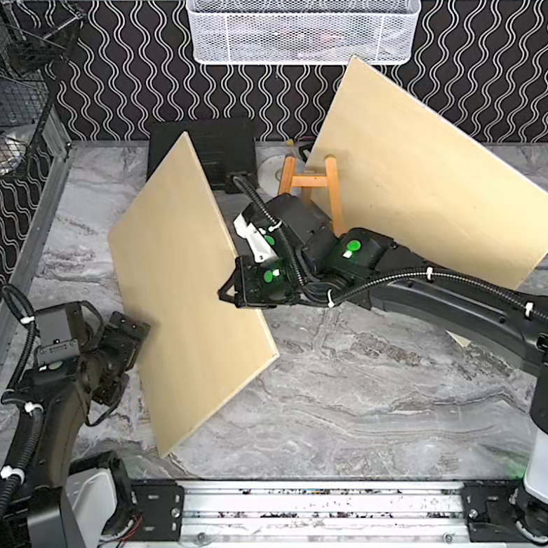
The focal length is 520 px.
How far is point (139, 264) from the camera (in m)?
0.991
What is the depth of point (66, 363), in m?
0.639
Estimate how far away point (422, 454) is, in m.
0.818
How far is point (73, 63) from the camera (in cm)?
110.9
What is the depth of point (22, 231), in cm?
111.2
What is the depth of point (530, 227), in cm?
72.9
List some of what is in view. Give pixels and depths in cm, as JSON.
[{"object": "white wire mesh basket", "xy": [274, 17], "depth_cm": 61.2}]
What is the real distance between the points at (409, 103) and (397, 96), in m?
0.024
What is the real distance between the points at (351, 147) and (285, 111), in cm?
29.5
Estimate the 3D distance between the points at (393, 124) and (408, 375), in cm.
42.7
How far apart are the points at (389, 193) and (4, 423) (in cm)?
73.9
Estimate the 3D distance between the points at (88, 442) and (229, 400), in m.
0.273
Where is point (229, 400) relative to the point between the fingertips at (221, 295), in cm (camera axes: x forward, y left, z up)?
-4.6, -1.7, -13.7
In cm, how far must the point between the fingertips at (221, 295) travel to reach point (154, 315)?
18.5
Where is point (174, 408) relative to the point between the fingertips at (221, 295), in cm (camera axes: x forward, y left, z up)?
4.8, 8.0, -18.6
